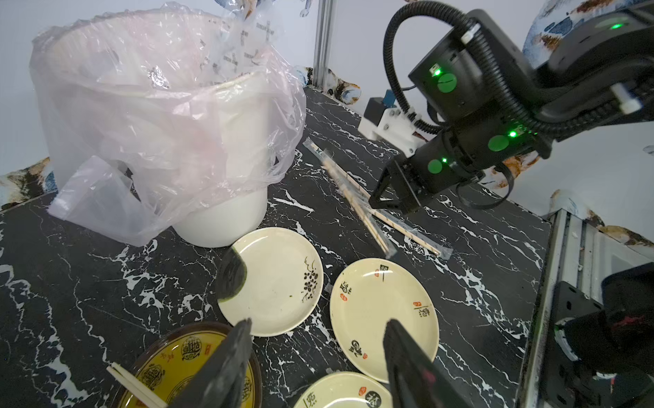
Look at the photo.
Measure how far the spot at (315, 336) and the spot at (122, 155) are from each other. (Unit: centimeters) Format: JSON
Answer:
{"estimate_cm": 28.2}
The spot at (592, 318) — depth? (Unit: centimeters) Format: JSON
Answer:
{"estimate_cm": 32.2}
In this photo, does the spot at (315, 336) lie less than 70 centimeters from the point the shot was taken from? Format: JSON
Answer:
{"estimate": true}
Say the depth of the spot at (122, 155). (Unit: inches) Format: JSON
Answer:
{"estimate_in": 7.5}
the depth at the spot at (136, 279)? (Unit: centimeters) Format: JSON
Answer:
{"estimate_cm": 32.0}
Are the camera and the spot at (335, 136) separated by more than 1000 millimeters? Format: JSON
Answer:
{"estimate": false}
